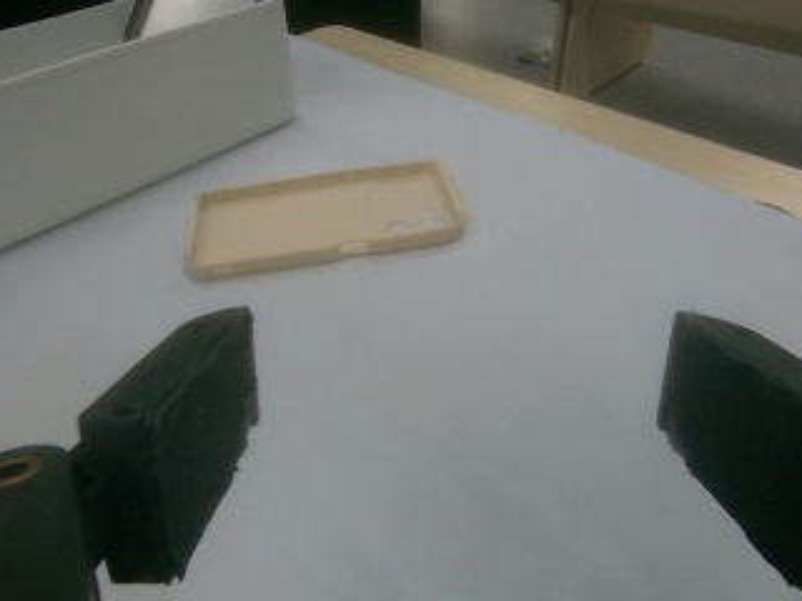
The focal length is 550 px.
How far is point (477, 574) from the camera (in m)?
0.19
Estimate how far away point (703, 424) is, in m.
0.09
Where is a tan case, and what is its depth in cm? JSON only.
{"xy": [324, 219], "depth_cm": 34.9}
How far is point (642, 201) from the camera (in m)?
0.35
